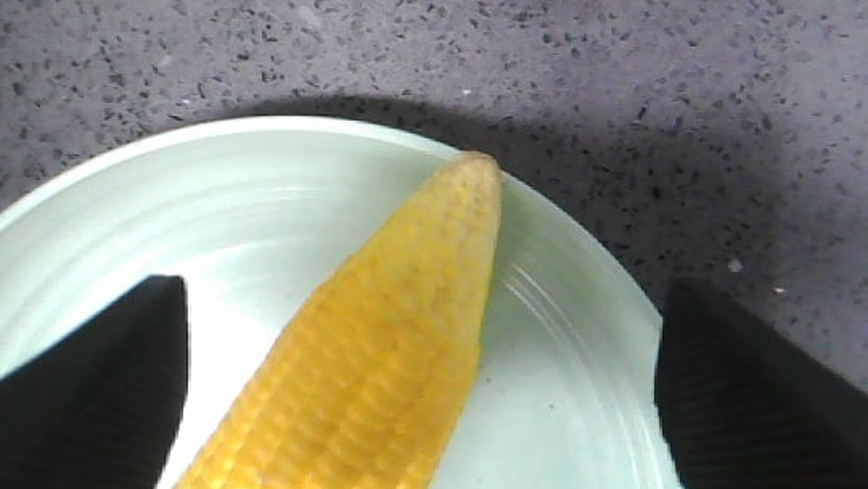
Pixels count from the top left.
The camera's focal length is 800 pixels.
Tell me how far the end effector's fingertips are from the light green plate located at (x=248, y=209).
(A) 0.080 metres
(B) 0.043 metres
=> (A)
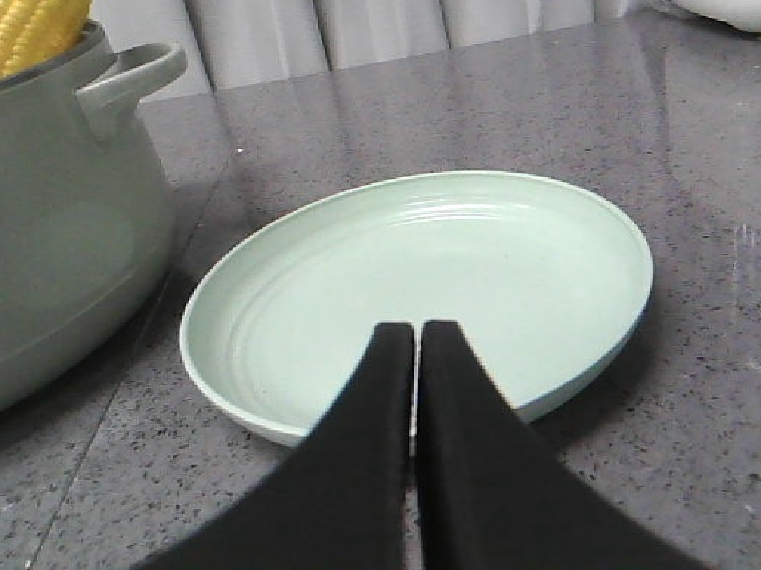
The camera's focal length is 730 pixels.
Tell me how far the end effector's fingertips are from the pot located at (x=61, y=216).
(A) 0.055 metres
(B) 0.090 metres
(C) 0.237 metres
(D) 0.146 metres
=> (C)
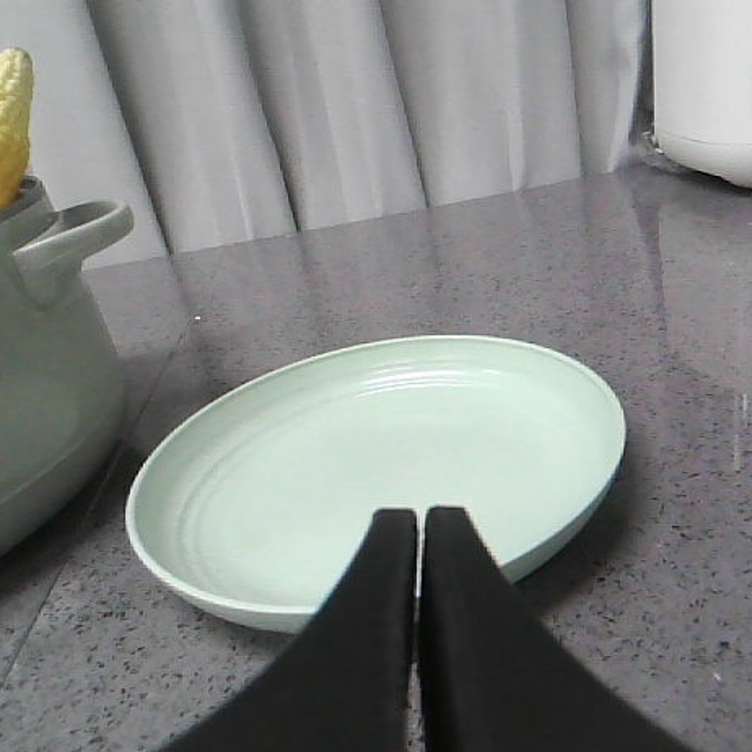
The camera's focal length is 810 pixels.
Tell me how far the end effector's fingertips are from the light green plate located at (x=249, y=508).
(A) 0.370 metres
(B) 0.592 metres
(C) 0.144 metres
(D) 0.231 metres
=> (D)
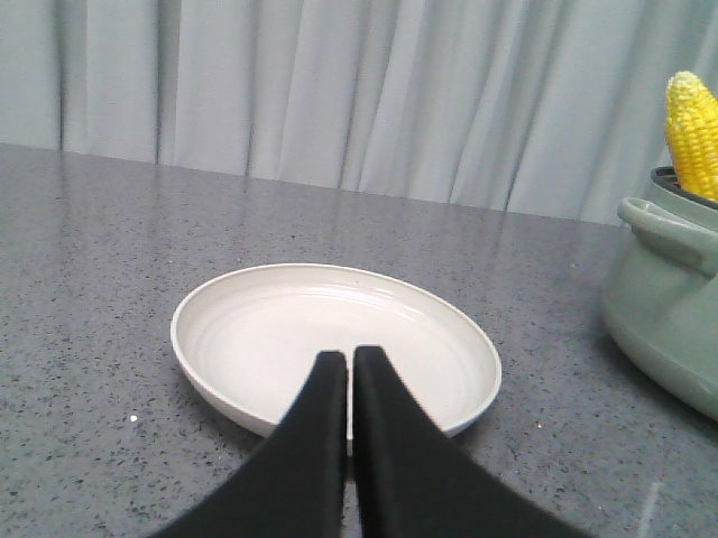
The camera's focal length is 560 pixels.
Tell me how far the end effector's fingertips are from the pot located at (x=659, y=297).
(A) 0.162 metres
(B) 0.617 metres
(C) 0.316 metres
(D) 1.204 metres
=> (C)
